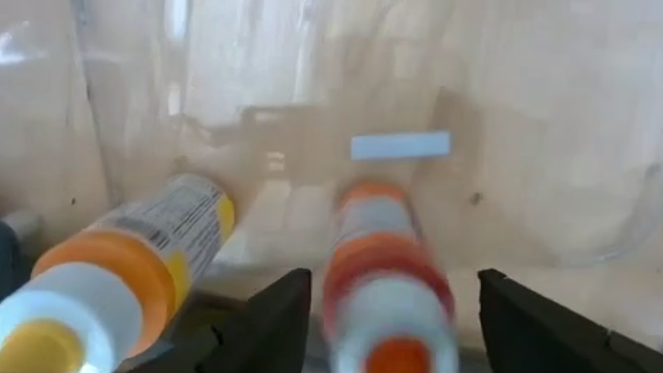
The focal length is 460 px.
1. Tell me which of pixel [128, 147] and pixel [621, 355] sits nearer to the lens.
pixel [621, 355]
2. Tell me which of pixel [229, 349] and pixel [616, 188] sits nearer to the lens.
pixel [229, 349]
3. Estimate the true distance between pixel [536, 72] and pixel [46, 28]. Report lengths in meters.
0.185
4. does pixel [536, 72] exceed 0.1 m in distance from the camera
Yes
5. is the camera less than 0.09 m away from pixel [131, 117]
No
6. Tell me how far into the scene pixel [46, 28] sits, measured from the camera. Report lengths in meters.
0.176
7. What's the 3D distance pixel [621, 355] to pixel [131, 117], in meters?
0.178
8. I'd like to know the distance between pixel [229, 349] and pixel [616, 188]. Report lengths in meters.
0.180
